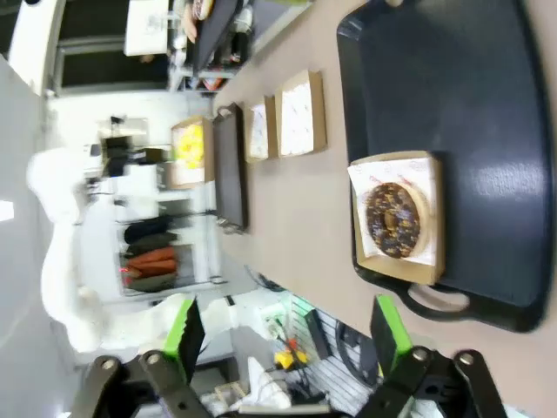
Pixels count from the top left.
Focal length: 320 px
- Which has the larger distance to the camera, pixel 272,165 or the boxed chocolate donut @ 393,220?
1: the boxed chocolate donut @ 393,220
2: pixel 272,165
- 2
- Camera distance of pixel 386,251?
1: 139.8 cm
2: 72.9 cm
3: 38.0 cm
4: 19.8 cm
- 3
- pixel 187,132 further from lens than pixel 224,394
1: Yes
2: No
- 2
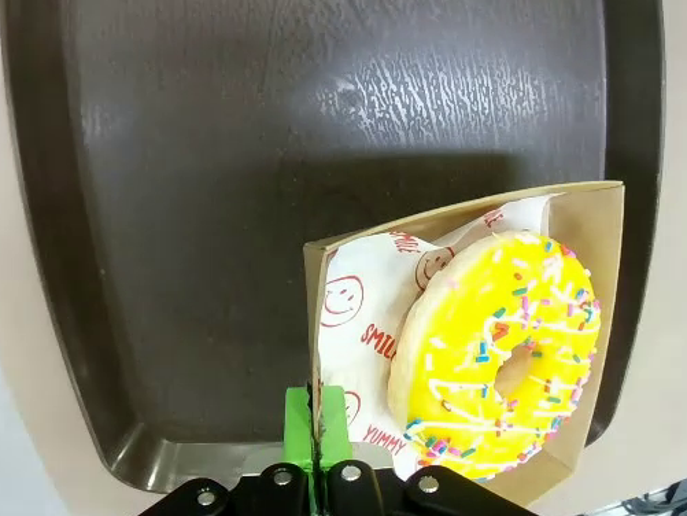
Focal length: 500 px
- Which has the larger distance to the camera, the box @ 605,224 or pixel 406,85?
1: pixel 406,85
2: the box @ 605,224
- 1
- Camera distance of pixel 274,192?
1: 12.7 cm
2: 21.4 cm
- 2
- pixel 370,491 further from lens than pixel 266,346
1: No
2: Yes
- 1
